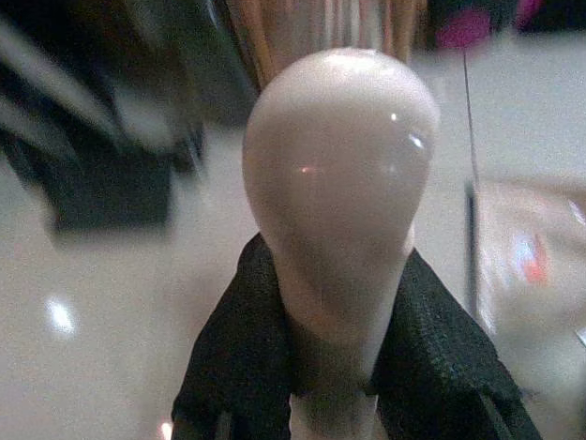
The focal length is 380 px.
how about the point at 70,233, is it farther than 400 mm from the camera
Yes.
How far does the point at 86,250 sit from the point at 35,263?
124 mm.
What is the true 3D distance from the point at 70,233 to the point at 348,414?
845 mm.
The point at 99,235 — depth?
761 mm.
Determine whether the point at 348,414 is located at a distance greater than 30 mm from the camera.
Yes.
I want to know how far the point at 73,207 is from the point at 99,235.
78 mm.
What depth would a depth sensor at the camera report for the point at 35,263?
800 mm.
